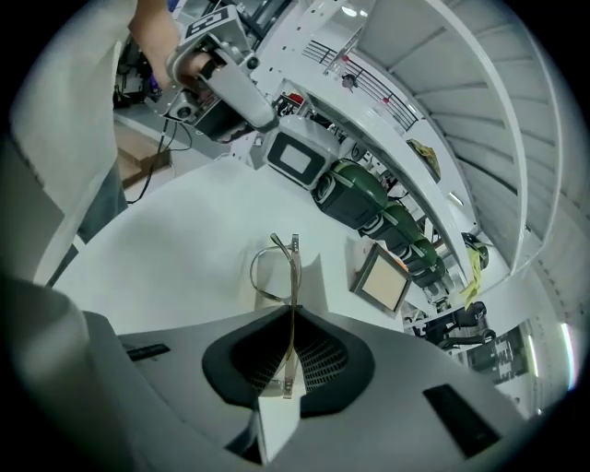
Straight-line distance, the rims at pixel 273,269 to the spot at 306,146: 521 mm.
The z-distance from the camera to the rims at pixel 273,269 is 191 mm.
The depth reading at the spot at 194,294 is 126 mm.
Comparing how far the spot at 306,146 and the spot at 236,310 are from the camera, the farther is the spot at 306,146.
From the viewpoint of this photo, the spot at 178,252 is 140 mm away.
